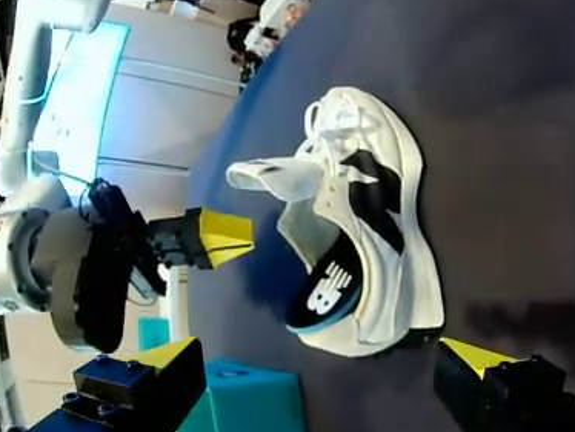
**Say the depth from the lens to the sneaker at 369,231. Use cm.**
Depth: 25.2 centimetres.

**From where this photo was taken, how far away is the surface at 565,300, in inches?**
6.5 inches, roughly.

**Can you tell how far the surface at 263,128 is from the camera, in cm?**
I'd say 63.6 centimetres.

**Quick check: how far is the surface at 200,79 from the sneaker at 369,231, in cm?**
Around 278.0 centimetres.

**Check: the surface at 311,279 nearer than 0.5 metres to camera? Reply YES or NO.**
YES

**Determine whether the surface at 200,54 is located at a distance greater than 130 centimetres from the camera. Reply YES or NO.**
YES

